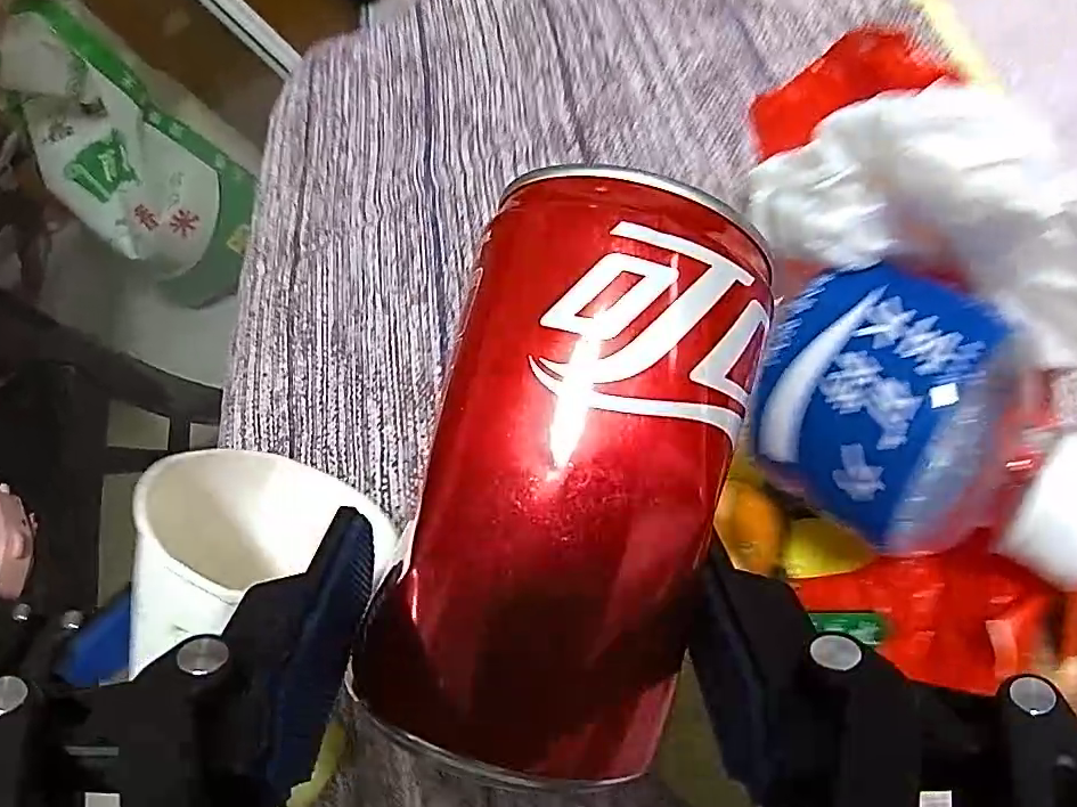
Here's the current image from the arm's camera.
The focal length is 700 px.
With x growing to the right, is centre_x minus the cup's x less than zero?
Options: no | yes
no
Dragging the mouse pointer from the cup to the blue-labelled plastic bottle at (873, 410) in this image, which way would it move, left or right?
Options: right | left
right
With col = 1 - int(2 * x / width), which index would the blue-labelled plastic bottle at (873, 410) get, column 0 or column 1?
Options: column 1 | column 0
column 0
